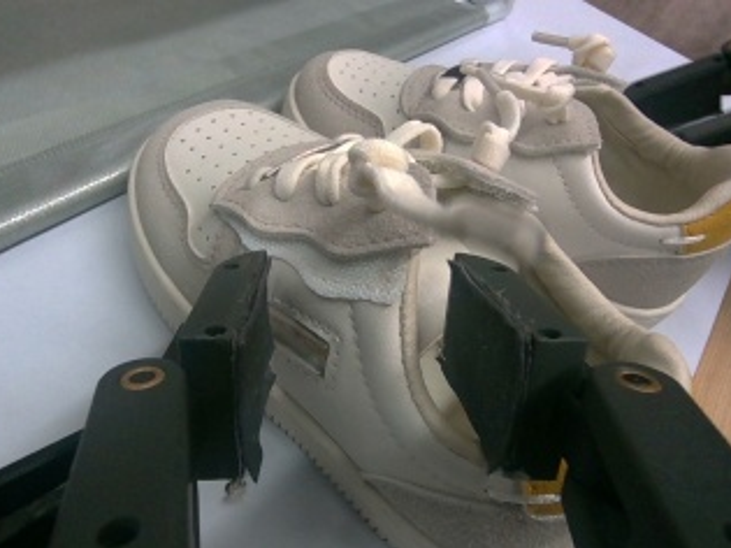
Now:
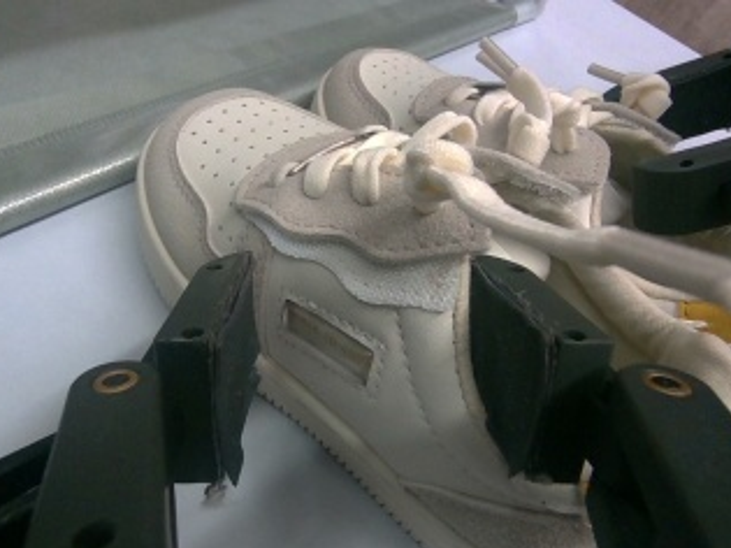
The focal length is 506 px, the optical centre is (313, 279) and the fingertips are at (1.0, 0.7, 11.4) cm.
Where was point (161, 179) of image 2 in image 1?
[149, 183]
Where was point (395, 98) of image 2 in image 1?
[377, 100]
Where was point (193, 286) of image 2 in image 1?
[212, 285]
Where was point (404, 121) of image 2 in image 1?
[394, 121]
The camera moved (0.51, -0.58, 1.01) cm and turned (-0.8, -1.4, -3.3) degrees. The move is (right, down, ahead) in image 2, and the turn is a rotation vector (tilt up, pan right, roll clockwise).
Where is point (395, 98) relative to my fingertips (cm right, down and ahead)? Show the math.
Same point in image 1: (377, 100)
Lens distortion: small
With the camera's turn undone = (377, 100) rotated by (0.8, 1.4, 3.3) degrees = (400, 96)
Parallax in x = 400 − 395 = 5 px, too small to triangulate
Depth ≈ 17.4 cm
Right of the camera = (x − centre x) × depth / focal length = (395 − 313) × 17.4 / 506 = 2.8 cm
Down from the camera = (y − centre y) × depth / focal length = (98 − 279) × 17.4 / 506 = -6.2 cm
From the fingertips = (right, down, depth) − fingertips = (2.8, -6.2, 17.4) − (1.0, 0.7, 11.4) = (1.8, -6.9, 6.0) cm
Would closing now pinch that exact spot? no
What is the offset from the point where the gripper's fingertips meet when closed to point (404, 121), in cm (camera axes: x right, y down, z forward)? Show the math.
Same point in image 1: (394, 121)
Lens distortion: small, but the parallax is too slight for a reliable depth
Depth ≈ 17.0 cm
Right of the camera = (x − centre x) × depth / focal length = (404 − 313) × 17.0 / 506 = 3.1 cm
Down from the camera = (y − centre y) × depth / focal length = (121 − 279) × 17.0 / 506 = -5.3 cm
From the fingertips = (right, down, depth) − fingertips = (3.1, -5.3, 17.0) − (1.0, 0.7, 11.4) = (2.1, -6.0, 5.6) cm
Would closing now pinch that exact spot? no
